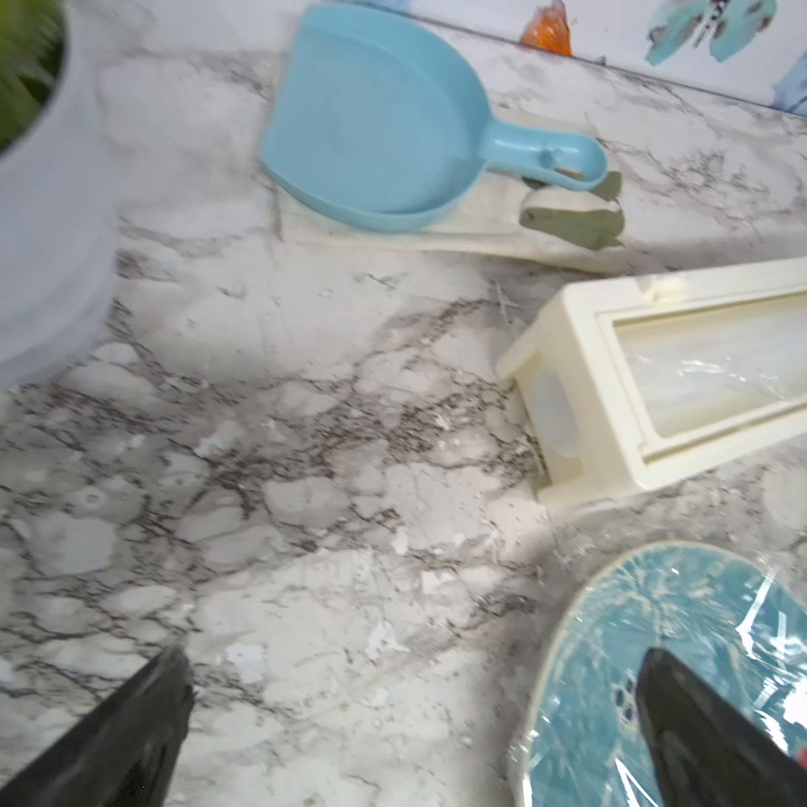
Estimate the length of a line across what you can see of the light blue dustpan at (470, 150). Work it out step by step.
Actual span ≈ 19.7 cm
Edge pixels: (279, 90), (590, 188)
Span in pixels = √((590 − 279)² + (188 − 90)²) = 326 px
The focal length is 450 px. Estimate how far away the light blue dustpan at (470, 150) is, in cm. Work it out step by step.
Distance from the camera = focal length × actual span / span in pixels = 450 × 19.7 / 326 = 27.2 cm
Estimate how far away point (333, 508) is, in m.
0.221
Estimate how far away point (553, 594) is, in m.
0.242
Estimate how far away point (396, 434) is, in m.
0.242
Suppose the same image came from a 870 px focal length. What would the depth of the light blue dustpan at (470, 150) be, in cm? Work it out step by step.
Distance from the camera = focal length × actual span / span in pixels = 870 × 19.7 / 326 = 52.6 cm
